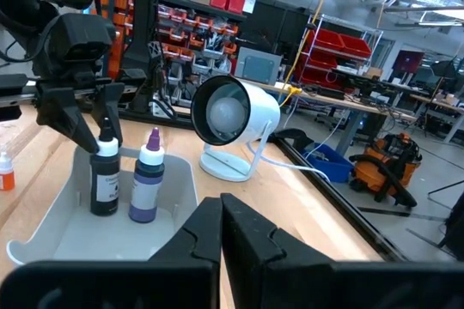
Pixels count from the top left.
Input: Could you tell me the width of the bottle seen at (149, 167) (centimetres)? Use a full sentence.
Output: The bottle seen at (149, 167) has a width of 3.1cm.
Input: Need the bottle seen at (149, 167)'s length. (in centimetres) Use a full sentence.
Output: The overall length of the bottle seen at (149, 167) works out to 11.6cm.
Input: Of the bottle seen at (149, 167) and the lamp seen at (235, 110), which is a longer way from the camera? Use a full sentence.
Output: Between the bottle seen at (149, 167) and the lamp seen at (235, 110), the object deeper in the scene is the lamp.
